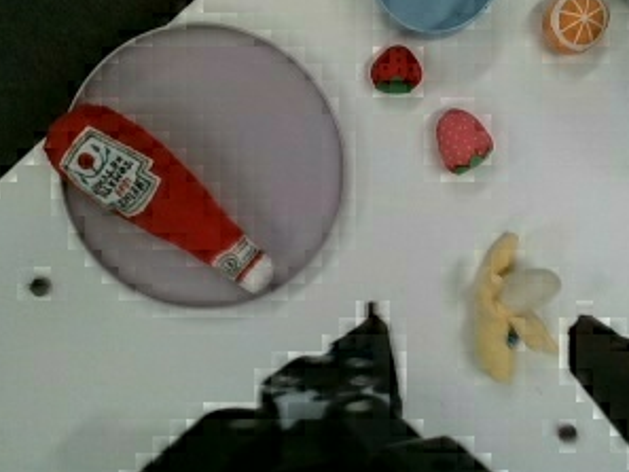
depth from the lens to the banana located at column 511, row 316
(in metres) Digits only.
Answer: 0.577
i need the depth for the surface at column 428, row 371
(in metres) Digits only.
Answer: 0.586
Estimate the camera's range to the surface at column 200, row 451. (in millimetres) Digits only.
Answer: 98
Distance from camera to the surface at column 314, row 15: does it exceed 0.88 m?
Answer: no
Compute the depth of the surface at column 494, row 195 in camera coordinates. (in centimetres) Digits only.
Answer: 58.3
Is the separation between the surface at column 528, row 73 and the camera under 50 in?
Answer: yes
